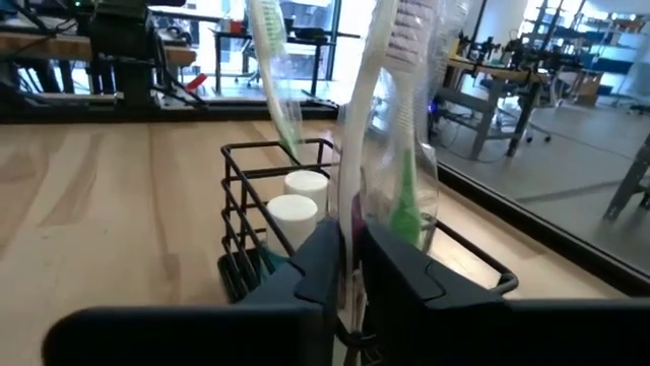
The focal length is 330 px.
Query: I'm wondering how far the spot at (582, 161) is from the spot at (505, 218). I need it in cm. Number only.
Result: 400.2
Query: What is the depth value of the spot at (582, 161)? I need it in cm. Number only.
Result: 345.7
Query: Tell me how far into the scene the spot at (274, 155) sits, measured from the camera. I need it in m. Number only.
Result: 0.469
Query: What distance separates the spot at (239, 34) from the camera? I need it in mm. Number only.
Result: 3712
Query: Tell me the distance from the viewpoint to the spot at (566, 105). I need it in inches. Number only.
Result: 183.9
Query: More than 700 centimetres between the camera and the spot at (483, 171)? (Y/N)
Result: N.
